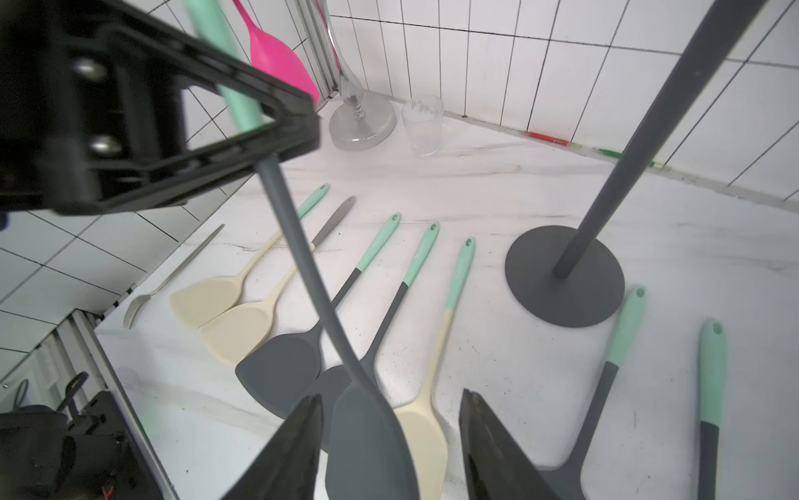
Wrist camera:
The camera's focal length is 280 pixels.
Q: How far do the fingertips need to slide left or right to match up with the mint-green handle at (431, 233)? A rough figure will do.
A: 6 centimetres to the right
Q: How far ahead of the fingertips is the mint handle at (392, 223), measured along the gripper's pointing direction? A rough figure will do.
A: 37 centimetres
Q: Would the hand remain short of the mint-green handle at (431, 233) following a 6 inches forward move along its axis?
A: yep
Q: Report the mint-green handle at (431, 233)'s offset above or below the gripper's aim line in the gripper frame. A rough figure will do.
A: 9 centimetres down
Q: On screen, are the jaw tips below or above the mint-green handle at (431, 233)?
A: below
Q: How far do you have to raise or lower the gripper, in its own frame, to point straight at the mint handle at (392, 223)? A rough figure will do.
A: 8 centimetres down
